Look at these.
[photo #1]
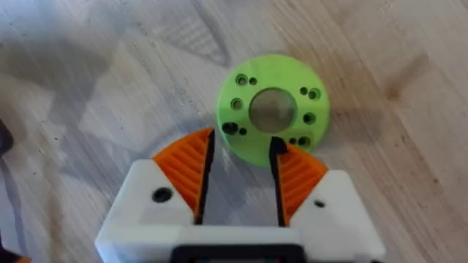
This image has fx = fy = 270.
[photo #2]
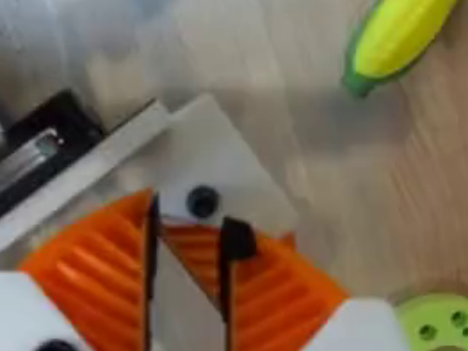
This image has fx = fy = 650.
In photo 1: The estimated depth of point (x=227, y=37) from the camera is 22.3 centimeters.
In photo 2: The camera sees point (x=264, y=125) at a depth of 37.9 centimeters.
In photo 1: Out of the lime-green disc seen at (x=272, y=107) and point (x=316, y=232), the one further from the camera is the lime-green disc seen at (x=272, y=107).
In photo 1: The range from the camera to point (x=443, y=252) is 22.7 centimeters.
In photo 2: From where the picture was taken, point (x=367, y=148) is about 38.3 centimeters away.
